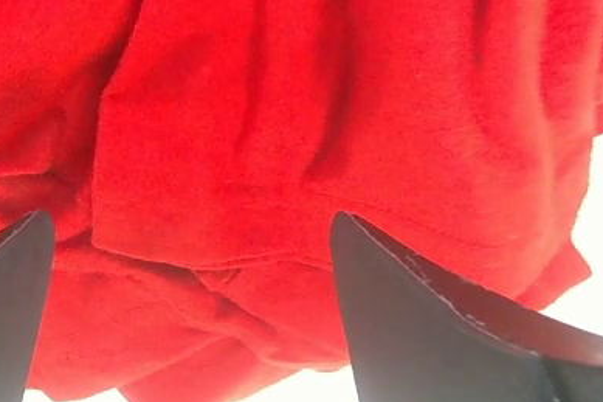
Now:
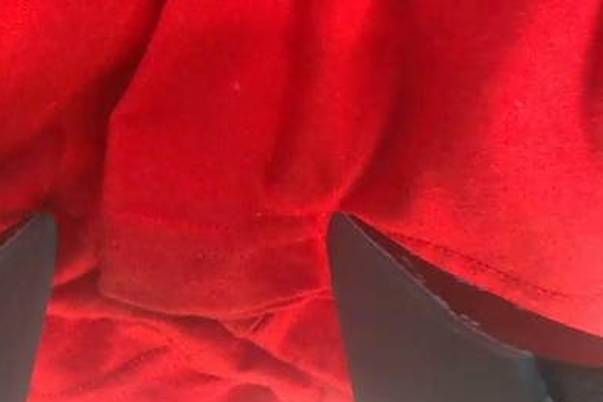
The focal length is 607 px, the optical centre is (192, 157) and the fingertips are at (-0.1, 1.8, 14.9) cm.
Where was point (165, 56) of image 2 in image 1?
[145, 46]
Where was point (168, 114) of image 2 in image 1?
[144, 92]
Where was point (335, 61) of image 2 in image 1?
[287, 51]
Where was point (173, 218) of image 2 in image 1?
[155, 183]
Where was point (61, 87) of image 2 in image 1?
[59, 71]
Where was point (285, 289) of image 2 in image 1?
[252, 247]
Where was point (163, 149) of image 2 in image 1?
[145, 124]
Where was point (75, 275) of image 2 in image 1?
[73, 233]
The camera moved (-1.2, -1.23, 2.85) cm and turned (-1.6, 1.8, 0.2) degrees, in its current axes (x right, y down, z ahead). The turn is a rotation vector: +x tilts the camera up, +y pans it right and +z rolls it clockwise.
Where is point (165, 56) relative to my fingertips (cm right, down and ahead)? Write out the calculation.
Match in image 1: (145, 46)
Lens distortion: small
With the camera's turn undone = (145, 46) rotated by (1.6, -1.8, -0.2) degrees = (125, 28)
Disparity in x = 125 − 165 = -40 px
Pixels from centre = 125 − 192 = -67 px
Depth = (focal length × move right − pixels from centre × move ahead) ÷ disparity = (607 × (-1.2) − (-67) × 2.85) ÷ (-40) = (-728.4 − (-190.95)) ÷ (-40) = -537.45 ÷ (-40) = 13.4 cm
Right of the camera = (x − centre x) × depth ÷ focal length = (165 − 192) × 13.4 ÷ 607 = -0.6 cm
Down from the camera = (y − centre y) × depth ÷ focal length = (56 − 157) × 13.4 ÷ 607 = -2.2 cm
From the fingertips = (right, down, depth) − fingertips = (-0.6, -2.2, 13.4) − (-0.1, 1.8, 14.9) = (-0.5, -4.0, -1.5) cm
Is that point where the fingertips would close? no
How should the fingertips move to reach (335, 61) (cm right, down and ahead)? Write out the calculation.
Match in image 1: (287, 51)
Lens distortion: small
With the camera's turn undone = (287, 51) rotated by (1.6, -1.8, -0.2) degrees = (268, 34)
Disparity in x = 268 − 335 = -67 px
Pixels from centre = 268 − 192 = 76 px
Depth = (focal length × move right − pixels from centre × move ahead) ÷ disparity = (607 × (-1.2) − 76 × 2.85) ÷ (-67) = (-728.4 − 216.6) ÷ (-67) = -945 ÷ (-67) = 14.1 cm
Right of the camera = (x − centre x) × depth ÷ focal length = (335 − 192) × 14.1 ÷ 607 = 3.3 cm
Down from the camera = (y − centre y) × depth ÷ focal length = (61 − 157) × 14.1 ÷ 607 = -2.2 cm
From the fingertips = (right, down, depth) − fingertips = (3.3, -2.2, 14.1) − (-0.1, 1.8, 14.9) = (3.4, -4.0, -0.8) cm
Is that point where the fingertips would close? no
